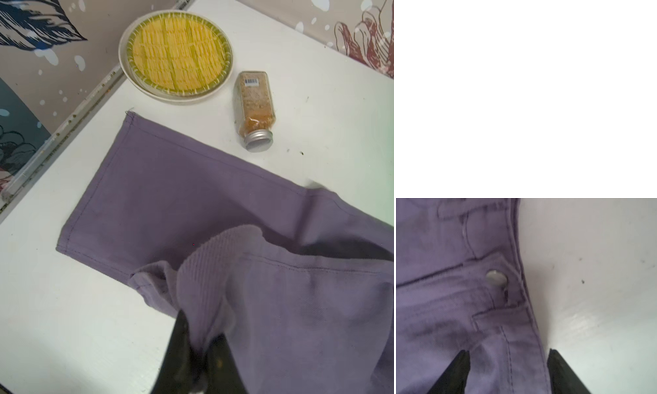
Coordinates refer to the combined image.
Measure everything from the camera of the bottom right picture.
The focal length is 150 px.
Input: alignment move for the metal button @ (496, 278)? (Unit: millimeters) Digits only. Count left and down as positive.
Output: (11, -29)
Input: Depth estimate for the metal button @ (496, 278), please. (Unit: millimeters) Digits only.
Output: 126
